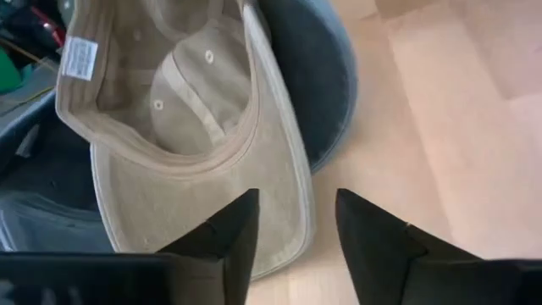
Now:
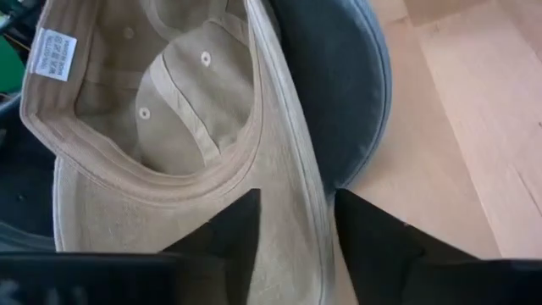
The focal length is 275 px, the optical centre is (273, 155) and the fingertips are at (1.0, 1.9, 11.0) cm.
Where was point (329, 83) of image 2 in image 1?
[309, 73]
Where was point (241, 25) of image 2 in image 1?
[237, 26]
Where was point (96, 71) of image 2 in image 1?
[114, 70]
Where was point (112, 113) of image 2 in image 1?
[128, 105]
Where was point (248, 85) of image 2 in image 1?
[245, 77]
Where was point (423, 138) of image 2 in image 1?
[387, 112]
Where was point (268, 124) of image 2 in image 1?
[264, 107]
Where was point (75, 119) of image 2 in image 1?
[99, 112]
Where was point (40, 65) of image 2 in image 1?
[70, 68]
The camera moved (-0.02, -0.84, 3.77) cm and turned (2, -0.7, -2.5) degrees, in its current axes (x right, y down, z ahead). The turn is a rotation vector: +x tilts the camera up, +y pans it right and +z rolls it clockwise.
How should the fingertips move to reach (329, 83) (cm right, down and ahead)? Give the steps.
In image 1: (309, 73)
Lens distortion: small
Without the rotation = (309, 73) rotated by (-2, 0.7, 2.5) degrees = (315, 85)
Shift in x = 315 − 329 = -14 px
Pixels from centre = 315 − 273 = 42 px
Depth = (focal length × move right − pixels from centre × move ahead) ÷ shift = (275 × (-0.02) − 42 × 3.77) ÷ (-14) = (-5.5 − 158.34) ÷ (-14) = -163.84 ÷ (-14) = 11.7 cm
Right of the camera = (x − centre x) × depth ÷ focal length = (329 − 273) × 11.7 ÷ 275 = 2.4 cm
Down from the camera = (y − centre y) × depth ÷ focal length = (83 − 155) × 11.7 ÷ 275 = -3.1 cm
From the fingertips = (right, down, depth) − fingertips = (2.4, -3.1, 11.7) − (1.0, 1.9, 11.0) = (1.4, -5.0, 0.7) cm
Would closing now pinch that exact spot? no
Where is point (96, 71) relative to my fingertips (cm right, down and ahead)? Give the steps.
In image 1: (114, 70)
Lens distortion: small
Without the rotation = (114, 70) rotated by (-2, 0.7, 2.5) degrees = (124, 74)
Shift in x = 124 − 96 = 28 px
Pixels from centre = 124 − 273 = -149 px
Depth = (focal length × move right − pixels from centre × move ahead) ÷ shift = (275 × (-0.02) − (-149) × 3.77) ÷ 28 = (-5.5 − (-561.73)) ÷ 28 = 556.23 ÷ 28 = 19.9 cm
Right of the camera = (x − centre x) × depth ÷ focal length = (96 − 273) × 19.9 ÷ 275 = -12.8 cm
Down from the camera = (y − centre y) × depth ÷ focal length = (71 − 155) × 19.9 ÷ 275 = -6.1 cm
From the fingertips = (right, down, depth) − fingertips = (-12.8, -6.1, 19.9) − (1.0, 1.9, 11.0) = (-13.8, -8.0, 8.9) cm
Would closing now pinch that exact spot? no
